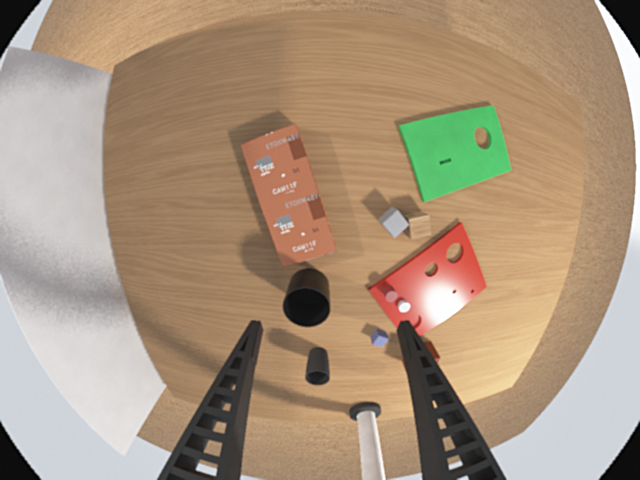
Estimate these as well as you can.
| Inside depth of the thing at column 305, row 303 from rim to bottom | 69 mm |
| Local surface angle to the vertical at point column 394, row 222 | 89 degrees |
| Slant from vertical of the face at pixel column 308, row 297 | 90 degrees |
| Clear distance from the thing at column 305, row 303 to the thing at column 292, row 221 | 22 mm |
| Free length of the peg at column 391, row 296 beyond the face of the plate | 22 mm |
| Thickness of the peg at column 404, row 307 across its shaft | 21 mm |
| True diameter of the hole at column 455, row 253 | 40 mm |
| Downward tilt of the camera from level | 74 degrees |
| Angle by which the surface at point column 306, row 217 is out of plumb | 90 degrees |
